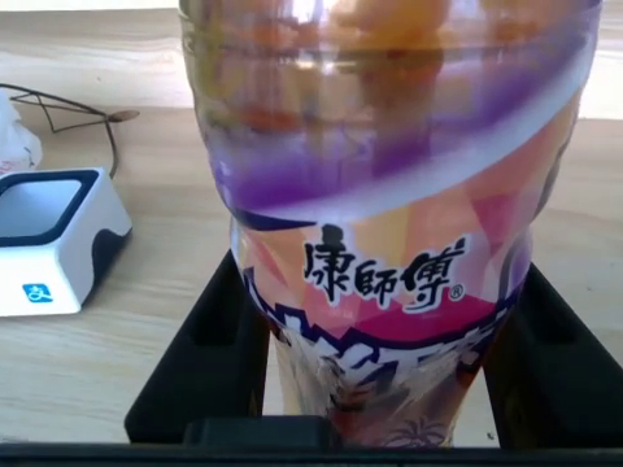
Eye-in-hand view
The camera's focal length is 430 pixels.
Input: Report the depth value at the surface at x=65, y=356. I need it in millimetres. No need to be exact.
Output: The camera is 312 millimeters from the surface at x=65, y=356.
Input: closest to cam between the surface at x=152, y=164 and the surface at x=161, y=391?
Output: The surface at x=161, y=391 is closest.
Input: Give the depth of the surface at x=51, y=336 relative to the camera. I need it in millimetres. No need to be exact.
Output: Estimated at 327 millimeters.
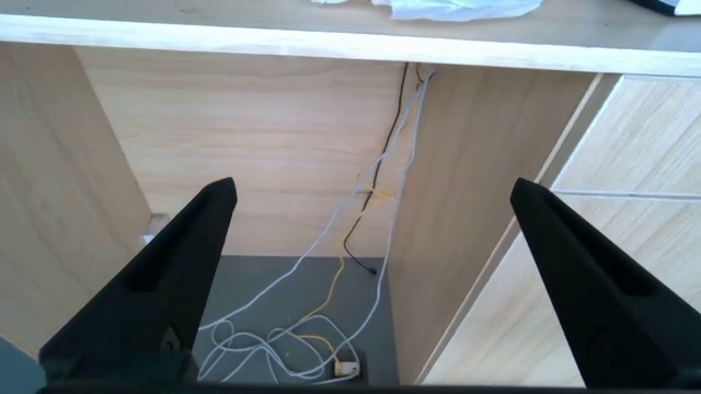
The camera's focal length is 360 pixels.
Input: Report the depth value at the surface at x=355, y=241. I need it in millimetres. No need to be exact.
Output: The camera is 1216 millimeters from the surface at x=355, y=241.
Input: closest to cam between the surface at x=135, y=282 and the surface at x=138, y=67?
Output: The surface at x=135, y=282 is closest.
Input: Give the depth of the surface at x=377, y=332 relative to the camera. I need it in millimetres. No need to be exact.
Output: Estimated at 1117 millimeters.
